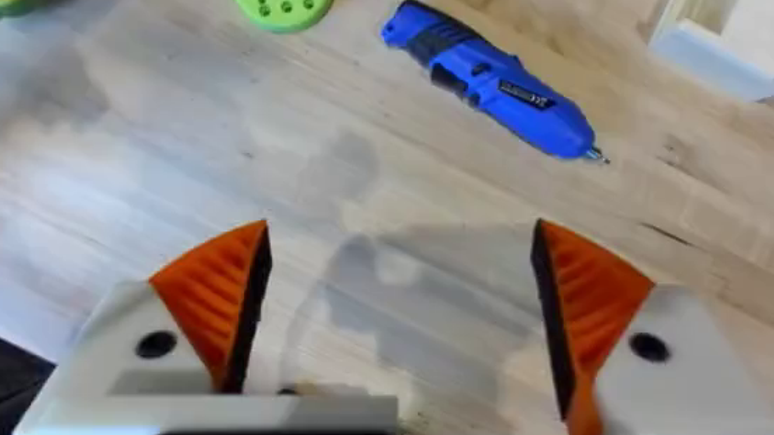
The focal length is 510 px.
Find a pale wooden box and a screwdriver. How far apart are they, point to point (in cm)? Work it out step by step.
Pale wooden box: pixel (742, 25), depth ≈ 42.8 cm
Screwdriver: pixel (490, 77), depth ≈ 42.8 cm
Gap across the image ≈ 21.5 cm
Depth gap = 42.8 - 42.8 = 0.0 cm
Distance = sqrt(gap across the image^2 + depth gap^2) = sqrt(21.5^2 + 0.0^2) = 21.5 cm
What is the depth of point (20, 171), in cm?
45.0
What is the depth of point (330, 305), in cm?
45.9
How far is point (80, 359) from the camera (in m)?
0.114
